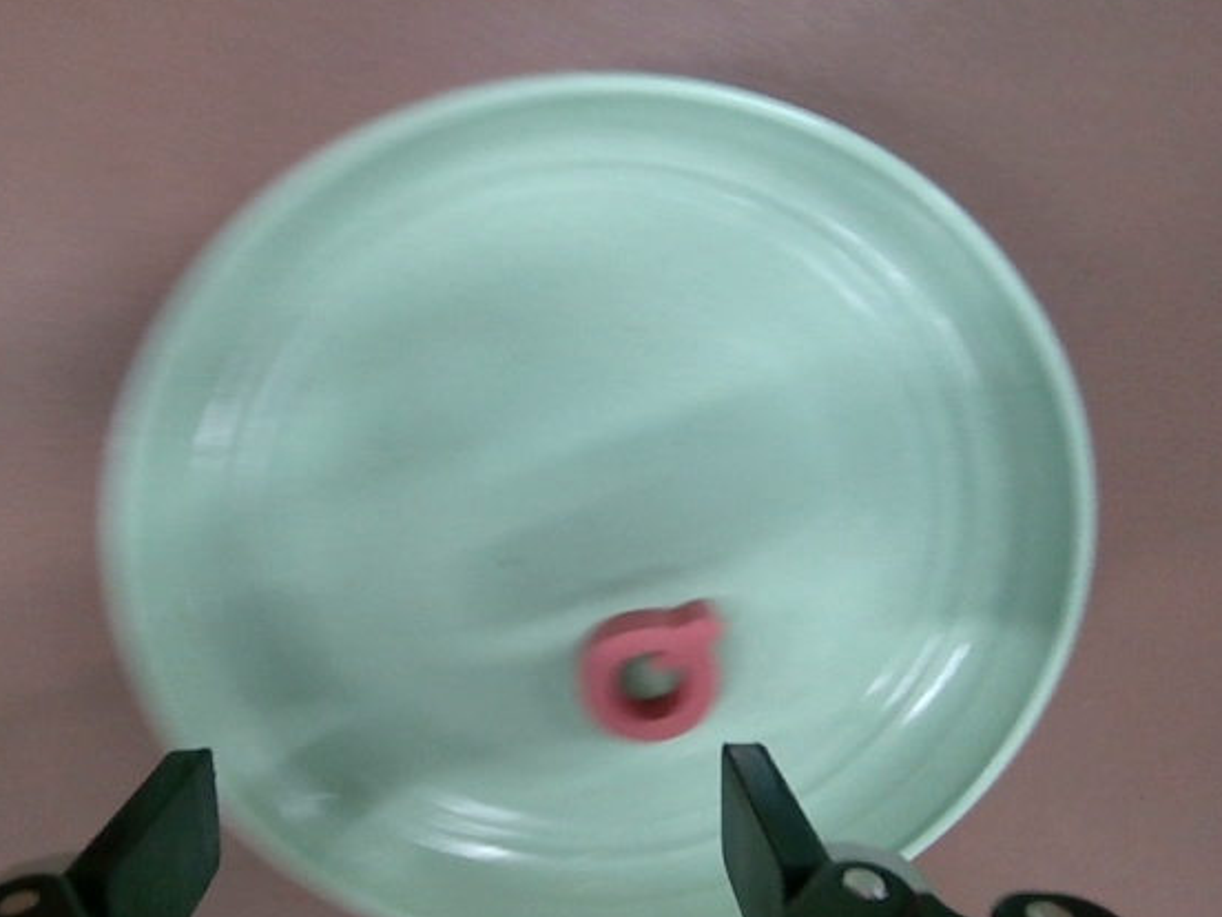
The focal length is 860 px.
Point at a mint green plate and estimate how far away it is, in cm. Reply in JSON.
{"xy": [572, 351], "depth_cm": 18.1}
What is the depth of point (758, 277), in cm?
17.4
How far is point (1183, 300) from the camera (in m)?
0.178
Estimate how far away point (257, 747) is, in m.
0.200
